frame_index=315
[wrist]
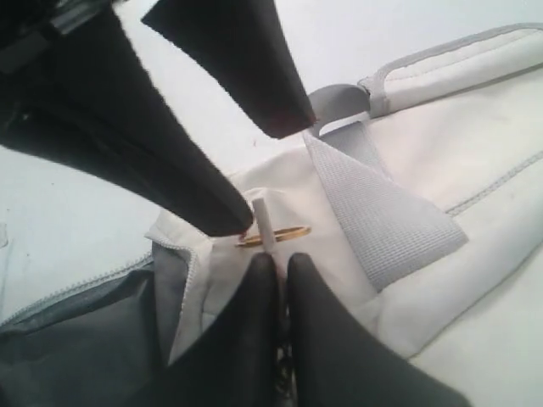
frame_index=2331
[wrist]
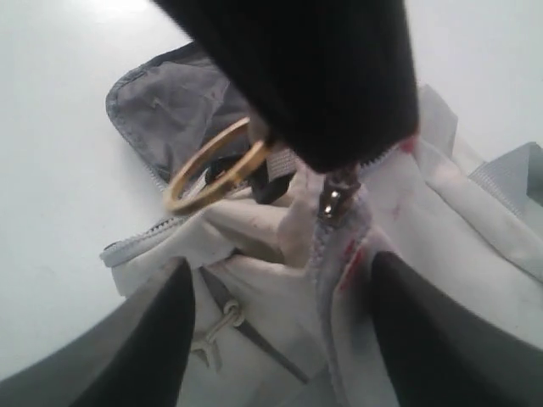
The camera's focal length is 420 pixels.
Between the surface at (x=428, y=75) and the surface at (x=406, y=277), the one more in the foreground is the surface at (x=406, y=277).
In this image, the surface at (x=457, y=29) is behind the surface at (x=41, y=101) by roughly 0.082 m.
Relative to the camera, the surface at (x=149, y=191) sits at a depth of 0.367 m.
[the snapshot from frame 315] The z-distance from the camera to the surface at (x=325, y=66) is 0.334 m.
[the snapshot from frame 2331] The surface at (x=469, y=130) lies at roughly 0.419 m from the camera.
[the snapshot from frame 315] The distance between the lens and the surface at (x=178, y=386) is 0.062 m.
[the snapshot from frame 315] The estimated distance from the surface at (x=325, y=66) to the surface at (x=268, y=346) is 0.290 m.
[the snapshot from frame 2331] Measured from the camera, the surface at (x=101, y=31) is 0.447 m away.
